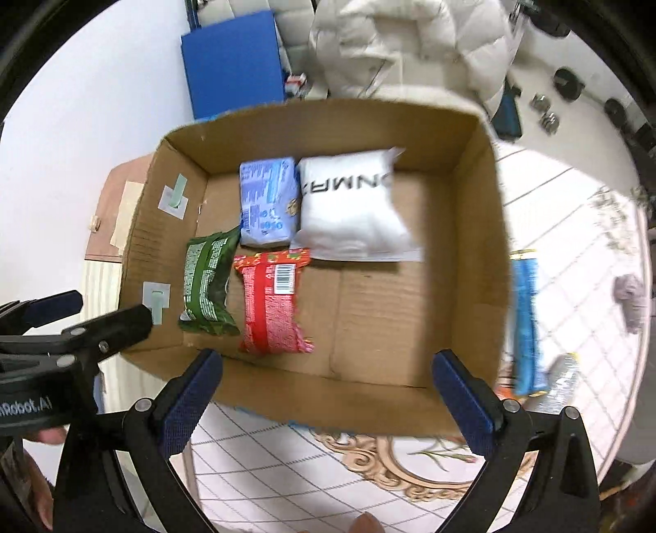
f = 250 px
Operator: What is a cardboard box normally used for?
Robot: It is used for storing or shipping things.
Operator: Compute the norm of the vector from the spot at (402, 256) to the white pouch at pixel (351, 215). Report lengths in m.
Robot: 0.059
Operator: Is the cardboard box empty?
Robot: No, there are packets inside it.
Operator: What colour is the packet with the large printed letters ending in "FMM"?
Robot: White
Operator: depth from camera for the light blue packet at pixel (269, 207)
Report lengths in m.
Robot: 0.243
